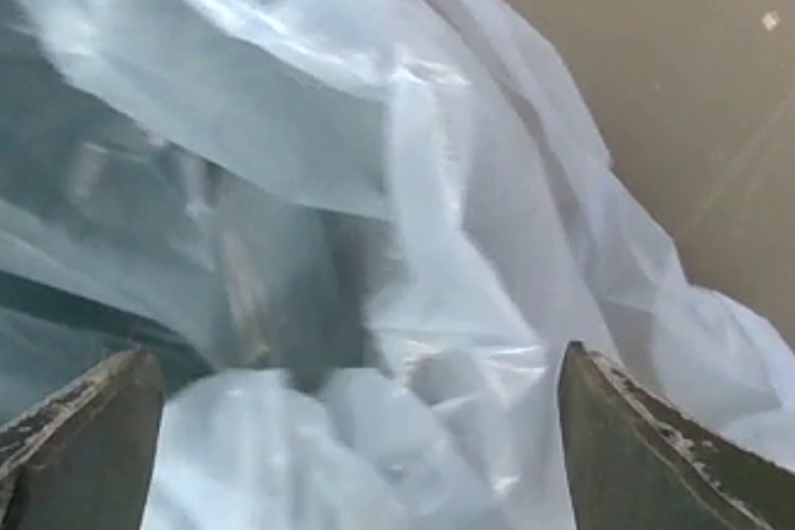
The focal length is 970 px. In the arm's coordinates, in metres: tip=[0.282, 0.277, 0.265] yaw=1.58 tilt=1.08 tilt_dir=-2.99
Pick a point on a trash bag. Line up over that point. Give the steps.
Trash bag: at (128, 57)
Where the gripper would land: (526, 400)
Error right in the picture ≈ -0.061 m
Error up in the picture ≈ 0.069 m
Picture right, in the arm's axes = (cos(yaw), sin(yaw)) = (cos(1.58), sin(1.58)) = (-0.009, 1.000)
Picture up, in the arm's axes = (-sin(yaw), cos(yaw)) = (-1.000, -0.009)
Move = error right * picture right + error up * picture up = -0.061 * (-0.009, 1.000) + 0.069 * (-1.000, -0.009) = (-0.068, -0.062) m
New position = tip + move = (0.282, 0.277) + (-0.068, -0.062) = (0.214, 0.215) m
Distance to move = sqrt((-0.068)^2 + (-0.062)^2) = 0.092 m
Lined up before moving (within 0.02 m)? 0.092 >= 0.02, so no
